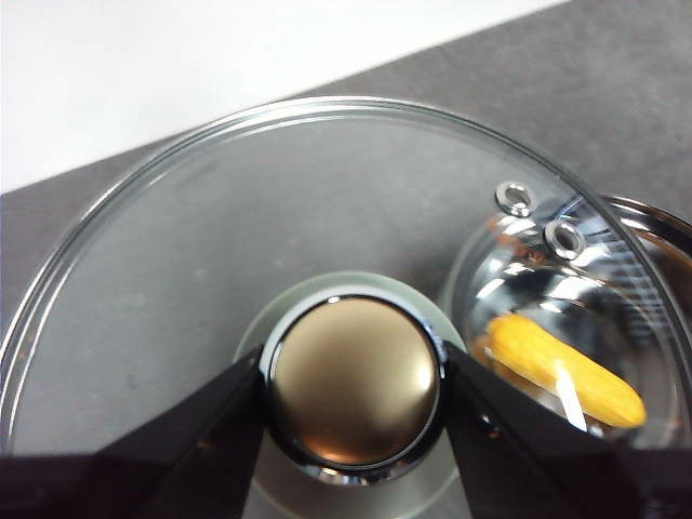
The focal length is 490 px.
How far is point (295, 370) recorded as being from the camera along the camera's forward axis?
107mm

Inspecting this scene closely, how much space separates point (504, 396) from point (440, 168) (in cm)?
51.6

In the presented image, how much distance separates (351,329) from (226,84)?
0.541 meters

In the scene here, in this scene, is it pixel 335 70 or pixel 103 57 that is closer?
pixel 103 57

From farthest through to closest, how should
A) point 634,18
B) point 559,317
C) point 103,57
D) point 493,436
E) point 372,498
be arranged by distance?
point 634,18
point 103,57
point 559,317
point 372,498
point 493,436

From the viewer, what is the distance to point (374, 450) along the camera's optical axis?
0.333ft

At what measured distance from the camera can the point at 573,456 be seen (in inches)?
2.65

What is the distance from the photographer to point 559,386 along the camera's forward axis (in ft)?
1.287

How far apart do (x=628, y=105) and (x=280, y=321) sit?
2.235 feet

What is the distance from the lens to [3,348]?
15.5 centimetres

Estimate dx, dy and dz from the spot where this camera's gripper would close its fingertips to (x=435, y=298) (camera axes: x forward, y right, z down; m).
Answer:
(0.383, 0.085, 0.014)

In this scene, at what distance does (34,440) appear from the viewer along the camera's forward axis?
44.5 cm

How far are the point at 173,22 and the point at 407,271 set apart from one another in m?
0.346

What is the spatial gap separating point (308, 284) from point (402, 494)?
0.056 metres

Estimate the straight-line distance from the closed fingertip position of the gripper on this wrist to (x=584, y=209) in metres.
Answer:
0.127

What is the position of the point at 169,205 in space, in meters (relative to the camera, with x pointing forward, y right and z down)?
(0.564, -0.212, -0.062)

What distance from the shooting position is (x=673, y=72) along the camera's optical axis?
67.2cm

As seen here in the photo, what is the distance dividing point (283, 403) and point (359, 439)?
1.8cm

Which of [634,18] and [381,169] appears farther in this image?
[634,18]

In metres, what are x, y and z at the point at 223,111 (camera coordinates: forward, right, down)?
(0.610, -0.162, -0.184)

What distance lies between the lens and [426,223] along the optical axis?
0.559 m

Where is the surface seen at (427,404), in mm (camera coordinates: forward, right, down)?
(105, 16, 31)

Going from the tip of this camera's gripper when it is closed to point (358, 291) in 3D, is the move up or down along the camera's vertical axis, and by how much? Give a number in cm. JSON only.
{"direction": "up", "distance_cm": 2.0}

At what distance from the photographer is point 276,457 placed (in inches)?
4.71

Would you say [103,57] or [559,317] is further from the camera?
[103,57]

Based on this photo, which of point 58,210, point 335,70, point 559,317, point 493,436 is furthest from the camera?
point 335,70

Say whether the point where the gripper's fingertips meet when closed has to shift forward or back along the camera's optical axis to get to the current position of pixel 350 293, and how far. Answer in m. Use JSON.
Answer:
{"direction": "back", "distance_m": 0.020}
